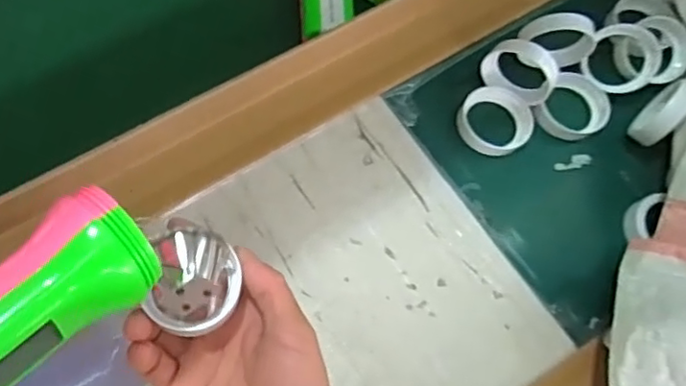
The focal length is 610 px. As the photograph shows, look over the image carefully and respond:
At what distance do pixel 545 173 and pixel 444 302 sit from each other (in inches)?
5.46

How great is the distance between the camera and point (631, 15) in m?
0.580

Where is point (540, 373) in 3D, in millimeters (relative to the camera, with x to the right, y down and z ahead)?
(129, 124, 457)

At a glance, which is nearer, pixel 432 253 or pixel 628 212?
pixel 432 253

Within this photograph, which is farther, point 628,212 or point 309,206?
point 628,212

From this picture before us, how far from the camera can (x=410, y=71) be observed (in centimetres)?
52.3

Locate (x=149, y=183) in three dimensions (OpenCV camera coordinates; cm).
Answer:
(-14.3, -0.7, 43.0)

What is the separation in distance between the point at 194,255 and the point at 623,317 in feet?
0.938

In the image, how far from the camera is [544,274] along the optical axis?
19.38 inches

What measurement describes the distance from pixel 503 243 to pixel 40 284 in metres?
0.362

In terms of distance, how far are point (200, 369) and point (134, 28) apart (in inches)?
12.61

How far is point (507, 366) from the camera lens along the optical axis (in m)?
0.453

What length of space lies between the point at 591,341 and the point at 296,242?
0.214m

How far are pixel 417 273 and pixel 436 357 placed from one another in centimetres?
5.9

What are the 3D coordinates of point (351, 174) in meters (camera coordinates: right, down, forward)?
(0.003, -0.014, 0.476)

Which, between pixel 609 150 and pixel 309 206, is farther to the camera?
pixel 609 150

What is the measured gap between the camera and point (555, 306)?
0.485 m

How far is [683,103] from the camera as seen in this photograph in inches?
20.01

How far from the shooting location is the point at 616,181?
1.746ft

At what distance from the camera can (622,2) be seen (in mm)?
581

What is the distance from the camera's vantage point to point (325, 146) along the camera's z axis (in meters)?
0.478
